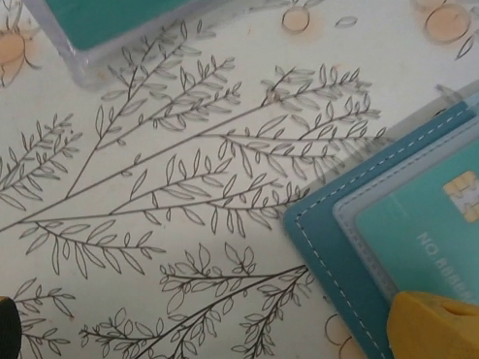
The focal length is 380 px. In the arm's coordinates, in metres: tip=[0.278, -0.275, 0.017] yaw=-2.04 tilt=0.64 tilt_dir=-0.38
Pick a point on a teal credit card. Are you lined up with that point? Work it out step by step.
Teal credit card: at (436, 234)
Spot straight below the gripper: (204, 308)
Offset right in the image ≈ 0.059 m
Offset up in the image ≈ 0.019 m
Image right, in the arm's axes = (cos(yaw), sin(yaw)) = (cos(-2.04), sin(-2.04)) = (-0.452, -0.892)
Image up, in the arm's axes = (-sin(yaw), cos(yaw)) = (0.892, -0.452)
Move = offset right * image right + offset up * image up = 0.059 * (-0.452, -0.892) + 0.019 * (0.892, -0.452) = (-0.010, -0.061) m
Target = tip + move = (0.278, -0.275) + (-0.010, -0.061) = (0.268, -0.336) m
Length of the move = sqrt((-0.010)^2 + (-0.061)^2) = 0.062 m
Lined up (within 0.02 m)? 0.062 >= 0.02, so no
